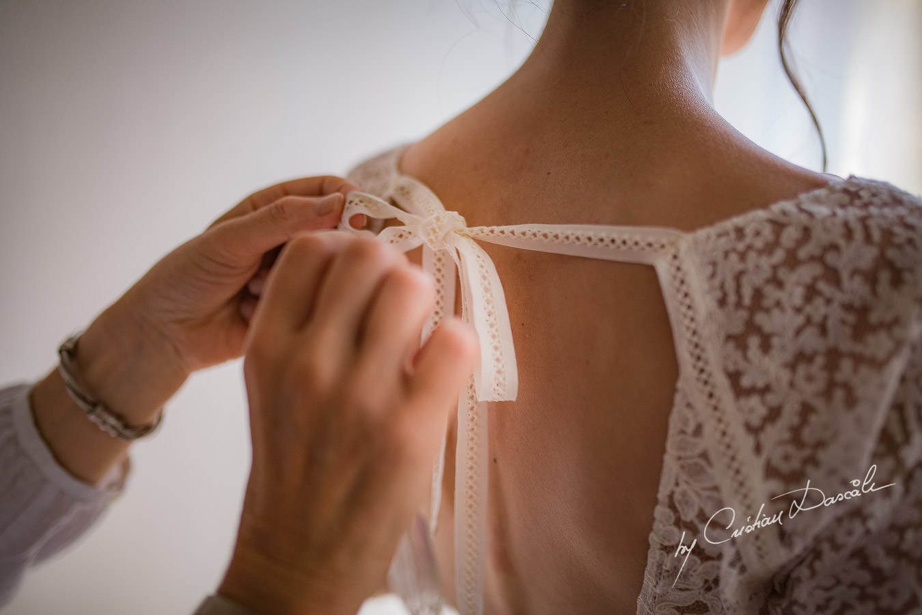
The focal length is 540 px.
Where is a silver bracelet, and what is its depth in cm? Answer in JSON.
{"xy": [92, 404], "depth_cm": 26.4}
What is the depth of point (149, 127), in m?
0.353
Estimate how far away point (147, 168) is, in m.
0.359
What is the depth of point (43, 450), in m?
0.259
